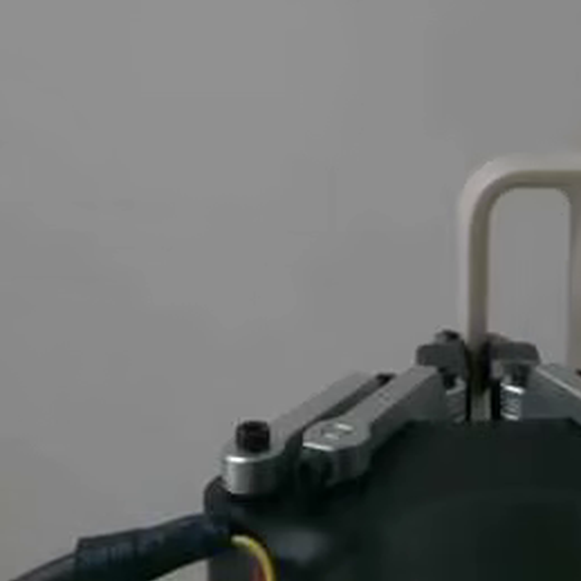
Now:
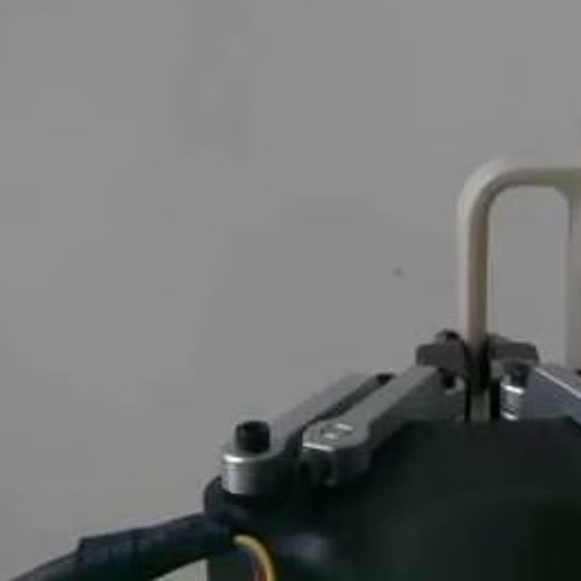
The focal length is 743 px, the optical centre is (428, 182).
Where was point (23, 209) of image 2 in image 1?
out of view
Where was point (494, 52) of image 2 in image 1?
out of view
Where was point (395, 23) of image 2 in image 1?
out of view
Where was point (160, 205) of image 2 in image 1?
out of view
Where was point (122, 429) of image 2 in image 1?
out of view
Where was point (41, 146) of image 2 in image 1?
out of view
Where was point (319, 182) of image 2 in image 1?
out of view
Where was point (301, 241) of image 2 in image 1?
out of view
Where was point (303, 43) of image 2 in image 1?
out of view
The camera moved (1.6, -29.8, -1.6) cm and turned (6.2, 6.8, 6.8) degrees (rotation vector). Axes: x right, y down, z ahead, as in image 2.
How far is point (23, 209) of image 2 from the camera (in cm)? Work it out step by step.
Same point in image 1: out of view, so can't triangulate
Estimated depth ≈ 53.6 cm
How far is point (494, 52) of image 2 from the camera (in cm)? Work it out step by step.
Same point in image 1: out of view, so can't triangulate
Estimated depth ≈ 51.0 cm
